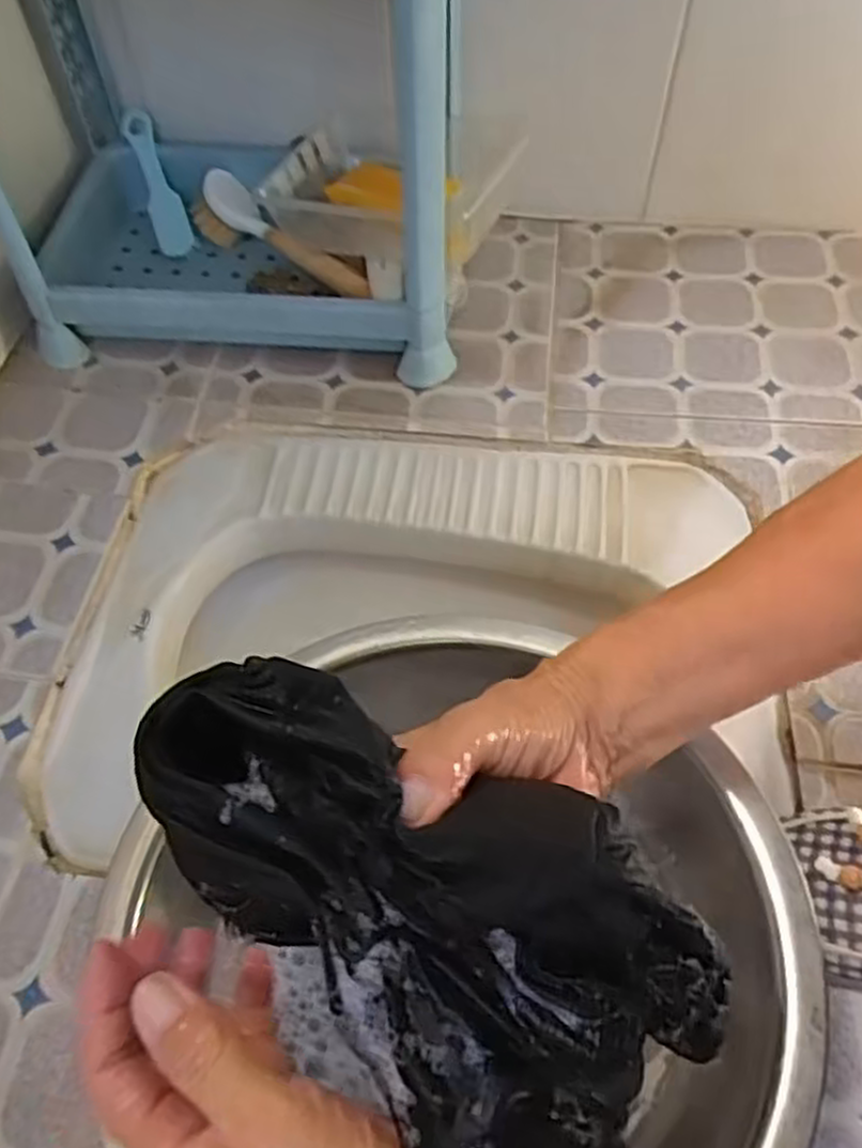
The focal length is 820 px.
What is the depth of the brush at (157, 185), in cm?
83.7
